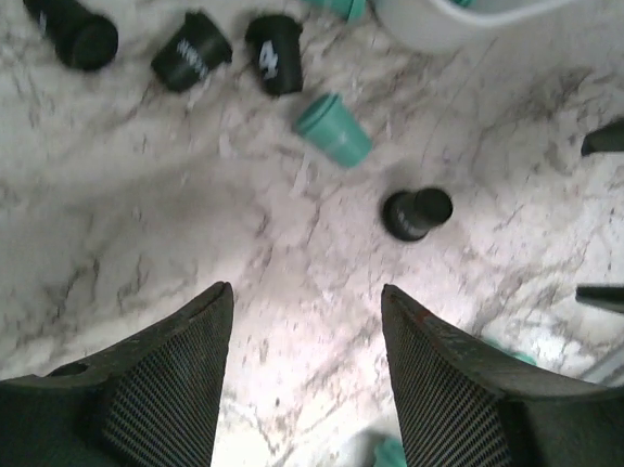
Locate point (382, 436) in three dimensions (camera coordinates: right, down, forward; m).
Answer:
(0.047, 0.134, 0.278)

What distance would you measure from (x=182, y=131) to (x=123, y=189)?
0.163ft

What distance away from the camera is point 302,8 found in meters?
0.29

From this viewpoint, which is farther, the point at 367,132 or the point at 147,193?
the point at 367,132

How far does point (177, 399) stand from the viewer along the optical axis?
3.35 inches

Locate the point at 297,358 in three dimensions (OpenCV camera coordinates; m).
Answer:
(-0.009, 0.079, 0.267)

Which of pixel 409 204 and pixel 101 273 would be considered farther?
pixel 409 204

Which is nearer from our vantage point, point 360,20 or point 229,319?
point 229,319

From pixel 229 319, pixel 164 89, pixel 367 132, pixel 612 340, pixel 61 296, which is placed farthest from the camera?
pixel 612 340

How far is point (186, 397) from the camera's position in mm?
91

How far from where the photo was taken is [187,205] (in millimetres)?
257

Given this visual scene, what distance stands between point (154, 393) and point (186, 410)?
2.1cm

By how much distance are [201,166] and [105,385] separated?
8.42 inches

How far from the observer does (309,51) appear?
0.29m

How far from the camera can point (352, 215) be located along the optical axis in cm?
28.6

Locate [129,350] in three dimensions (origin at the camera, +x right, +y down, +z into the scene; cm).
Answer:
(-3.7, 2.4, 8.6)

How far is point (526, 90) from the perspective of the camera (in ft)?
1.11

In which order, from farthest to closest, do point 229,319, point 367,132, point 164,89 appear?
point 367,132 > point 164,89 > point 229,319

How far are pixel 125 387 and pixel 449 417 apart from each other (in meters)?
0.06

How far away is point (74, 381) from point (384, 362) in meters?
0.24

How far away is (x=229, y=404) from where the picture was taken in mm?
253

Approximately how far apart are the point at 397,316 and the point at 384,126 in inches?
8.03

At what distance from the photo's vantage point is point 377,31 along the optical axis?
0.30 m
